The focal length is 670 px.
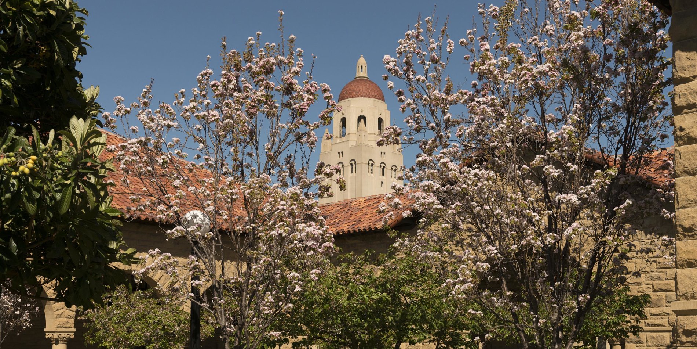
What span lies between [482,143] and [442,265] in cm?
190

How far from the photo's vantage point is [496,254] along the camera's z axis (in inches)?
318

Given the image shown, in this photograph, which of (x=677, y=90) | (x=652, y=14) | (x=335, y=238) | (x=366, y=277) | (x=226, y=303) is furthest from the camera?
(x=335, y=238)

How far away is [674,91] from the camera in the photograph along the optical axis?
5.12m

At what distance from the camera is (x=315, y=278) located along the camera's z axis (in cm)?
978

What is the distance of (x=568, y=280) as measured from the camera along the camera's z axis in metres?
8.11

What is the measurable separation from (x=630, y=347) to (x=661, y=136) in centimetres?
823

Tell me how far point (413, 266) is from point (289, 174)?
11.8 feet

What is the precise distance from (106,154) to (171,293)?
6.80 metres

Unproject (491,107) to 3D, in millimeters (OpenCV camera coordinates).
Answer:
(1871, -877, 8820)

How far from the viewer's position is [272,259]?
9164 millimetres

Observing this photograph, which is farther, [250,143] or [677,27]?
[250,143]

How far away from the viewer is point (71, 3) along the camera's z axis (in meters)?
6.03

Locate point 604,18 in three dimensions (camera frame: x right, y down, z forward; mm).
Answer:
(3182, -1935, 8391)

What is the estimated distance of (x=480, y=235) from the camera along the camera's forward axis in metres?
8.59

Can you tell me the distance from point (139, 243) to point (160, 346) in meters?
2.73

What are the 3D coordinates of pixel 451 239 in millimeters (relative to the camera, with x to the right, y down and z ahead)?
(1382, 871, 9016)

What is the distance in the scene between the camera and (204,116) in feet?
32.0

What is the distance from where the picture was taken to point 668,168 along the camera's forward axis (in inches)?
336

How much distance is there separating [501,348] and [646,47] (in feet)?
47.9

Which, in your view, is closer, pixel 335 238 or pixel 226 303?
pixel 226 303

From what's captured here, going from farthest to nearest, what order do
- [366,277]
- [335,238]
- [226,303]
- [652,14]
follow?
[335,238] → [366,277] → [226,303] → [652,14]

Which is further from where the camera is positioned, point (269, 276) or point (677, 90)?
point (269, 276)
